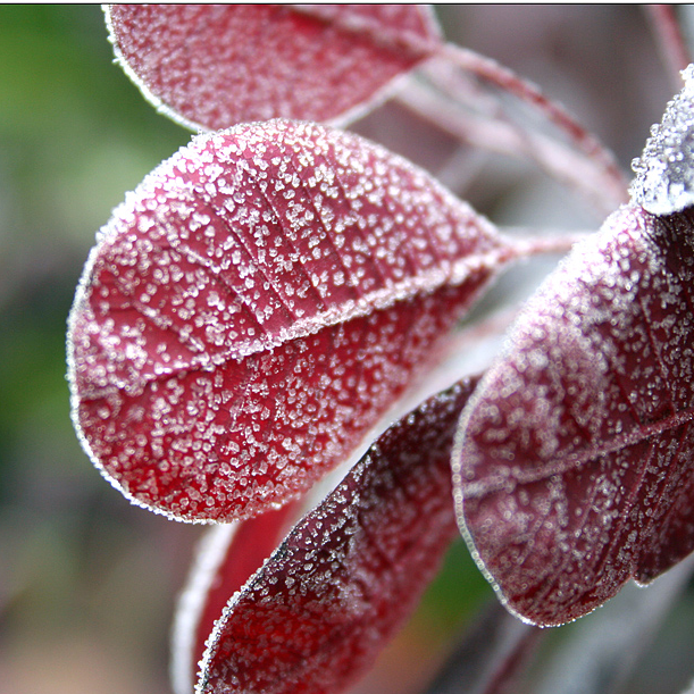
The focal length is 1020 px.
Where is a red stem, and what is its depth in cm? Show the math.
Position in the image: (541, 105)
Edges: (448, 43), (627, 177)
Size in the image = sqrt((627 - 448)^2 + (177 - 43)^2) = 224 px
Physical size ≈ 2.4 cm
Depth = focal length * physical size / size in the image = 1020 * 2.4 / 224 = 10.9 cm
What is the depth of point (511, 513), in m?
0.076
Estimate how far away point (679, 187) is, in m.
0.074
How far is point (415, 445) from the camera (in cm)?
9.4
